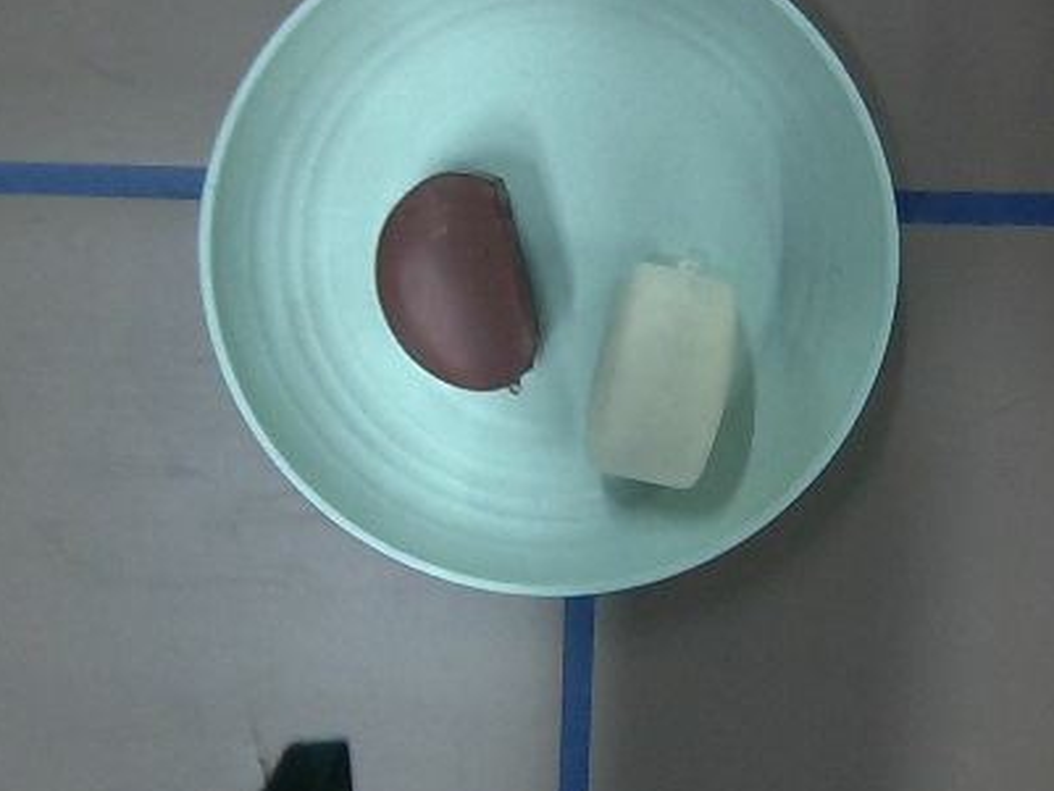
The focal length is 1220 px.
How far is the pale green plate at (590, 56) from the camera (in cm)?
35.0
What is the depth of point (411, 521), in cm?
37.2
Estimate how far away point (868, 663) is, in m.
0.395
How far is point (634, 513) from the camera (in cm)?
37.6
